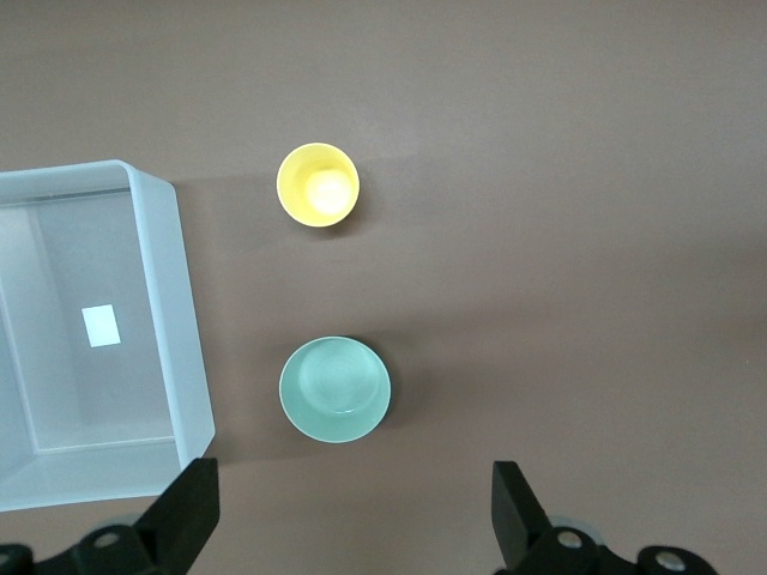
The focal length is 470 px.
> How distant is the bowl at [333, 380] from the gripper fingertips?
about 37.2 centimeters
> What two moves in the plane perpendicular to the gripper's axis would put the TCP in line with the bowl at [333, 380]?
5.1 centimeters left, 7.0 centimeters down
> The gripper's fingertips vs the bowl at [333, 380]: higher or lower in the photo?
lower
